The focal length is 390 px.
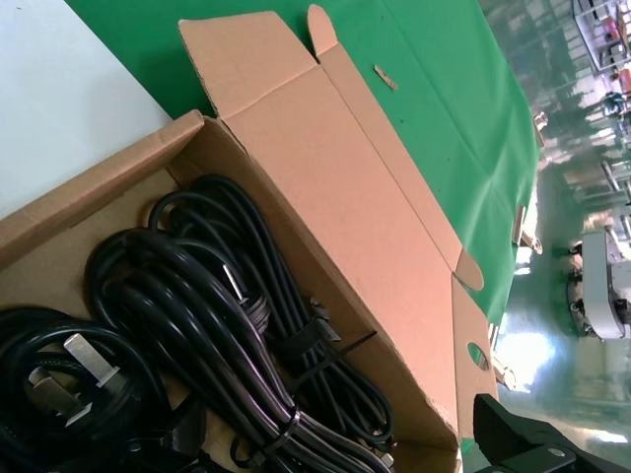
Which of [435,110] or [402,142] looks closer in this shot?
[402,142]

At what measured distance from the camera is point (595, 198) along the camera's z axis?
428.1cm

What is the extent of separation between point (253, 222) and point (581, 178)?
4.858 m

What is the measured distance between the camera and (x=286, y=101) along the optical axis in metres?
0.232

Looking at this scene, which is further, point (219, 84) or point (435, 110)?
point (435, 110)

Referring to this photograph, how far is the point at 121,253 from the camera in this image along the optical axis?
173 mm

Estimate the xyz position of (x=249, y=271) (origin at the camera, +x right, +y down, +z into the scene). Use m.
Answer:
(-0.033, 0.016, 0.187)

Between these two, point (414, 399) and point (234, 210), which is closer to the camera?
point (234, 210)

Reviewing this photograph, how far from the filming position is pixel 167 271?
16.2cm

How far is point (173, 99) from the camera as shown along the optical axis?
0.729ft

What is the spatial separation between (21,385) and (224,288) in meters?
0.080

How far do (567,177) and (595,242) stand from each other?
3.518 ft

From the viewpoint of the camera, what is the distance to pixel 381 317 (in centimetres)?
21.7

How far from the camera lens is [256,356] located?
169 millimetres

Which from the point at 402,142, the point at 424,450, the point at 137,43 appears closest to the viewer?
the point at 137,43

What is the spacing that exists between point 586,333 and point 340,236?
3.593m

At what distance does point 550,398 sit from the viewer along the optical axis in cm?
246.5

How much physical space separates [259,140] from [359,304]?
0.099 metres

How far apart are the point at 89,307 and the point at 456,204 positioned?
0.375 meters

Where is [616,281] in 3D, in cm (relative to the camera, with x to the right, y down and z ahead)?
(215.8, 30.6, 275.6)

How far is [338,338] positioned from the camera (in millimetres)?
218

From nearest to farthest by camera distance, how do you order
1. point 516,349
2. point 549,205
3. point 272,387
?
point 272,387 → point 516,349 → point 549,205

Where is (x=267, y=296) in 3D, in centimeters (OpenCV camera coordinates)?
(-2.4, 2.8, 19.0)
